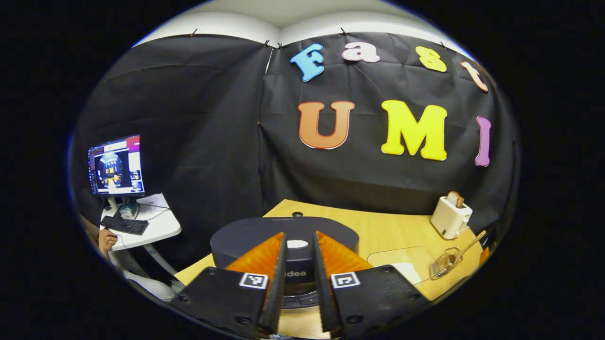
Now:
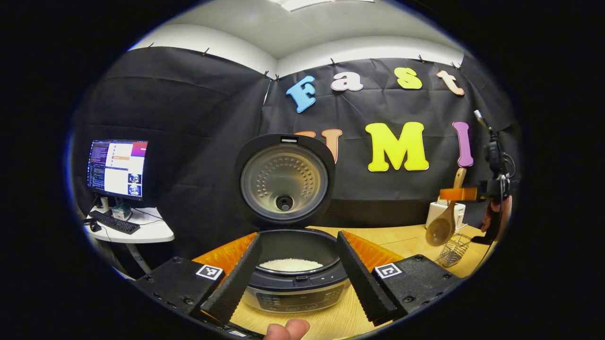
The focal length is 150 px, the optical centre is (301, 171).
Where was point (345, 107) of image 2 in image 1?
[358, 78]
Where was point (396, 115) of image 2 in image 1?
[418, 96]
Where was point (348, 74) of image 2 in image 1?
[361, 45]
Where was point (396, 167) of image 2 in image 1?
[411, 152]
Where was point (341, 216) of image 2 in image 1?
[347, 197]
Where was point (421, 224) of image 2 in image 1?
[429, 215]
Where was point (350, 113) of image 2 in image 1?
[365, 85]
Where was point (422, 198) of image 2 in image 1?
[434, 190]
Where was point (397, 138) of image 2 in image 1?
[416, 120]
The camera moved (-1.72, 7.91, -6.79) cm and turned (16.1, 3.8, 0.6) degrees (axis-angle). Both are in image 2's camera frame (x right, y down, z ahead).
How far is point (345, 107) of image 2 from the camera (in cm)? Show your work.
Match in image 1: (358, 78)
Lens distortion: too large to triangulate
Depth ≈ 78.3 cm
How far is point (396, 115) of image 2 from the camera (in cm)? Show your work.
Match in image 1: (418, 96)
Lens distortion: too large to triangulate
Depth ≈ 62.4 cm
